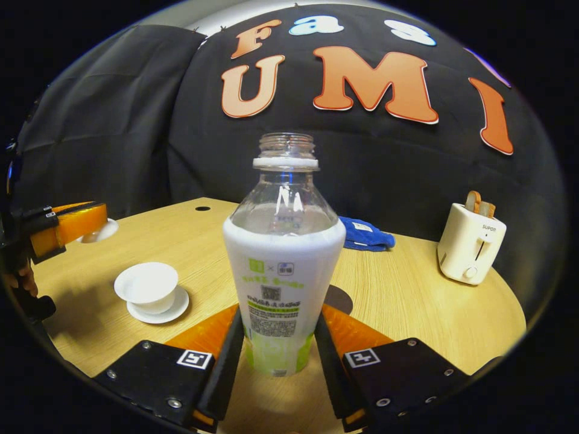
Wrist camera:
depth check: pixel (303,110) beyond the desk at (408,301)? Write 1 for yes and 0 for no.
1

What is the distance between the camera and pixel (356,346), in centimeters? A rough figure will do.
8

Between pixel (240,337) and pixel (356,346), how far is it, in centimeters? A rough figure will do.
7

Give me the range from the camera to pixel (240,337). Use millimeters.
100

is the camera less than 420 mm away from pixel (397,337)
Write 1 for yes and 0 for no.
1

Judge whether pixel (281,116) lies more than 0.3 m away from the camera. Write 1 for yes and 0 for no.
1

